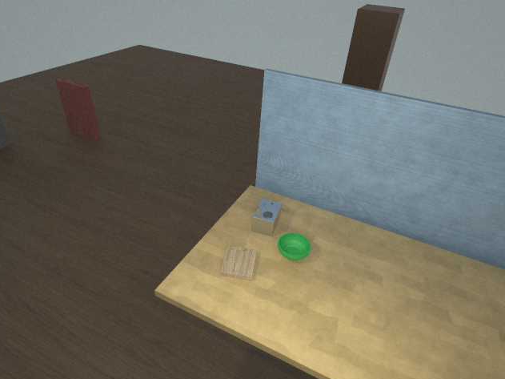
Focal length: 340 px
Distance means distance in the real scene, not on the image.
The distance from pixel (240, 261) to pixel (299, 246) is 223 millimeters.
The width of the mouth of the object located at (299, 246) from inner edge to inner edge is 103 millimeters.
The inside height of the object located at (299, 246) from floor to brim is 39 millimeters.
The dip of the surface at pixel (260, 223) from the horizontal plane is 89 deg.
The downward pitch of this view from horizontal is 35 deg.
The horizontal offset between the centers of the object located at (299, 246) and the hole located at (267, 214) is 145 millimeters.
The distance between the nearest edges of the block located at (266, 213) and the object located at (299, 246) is 46 millimeters.
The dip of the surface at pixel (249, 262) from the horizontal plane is 1 deg.
